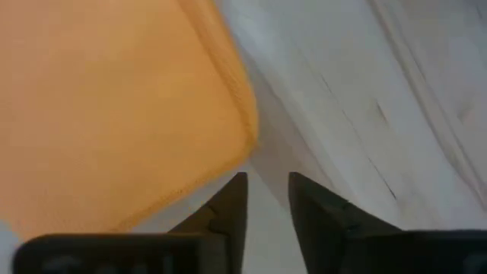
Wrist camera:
How far should the end effector advance along its axis to be level with the orange towel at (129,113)? (in millimeters)
34
Compute the x-y correction (gripper frame, no approach) needed to point the gripper at the orange towel. (in millimeters)
73 to the left, then 21 up
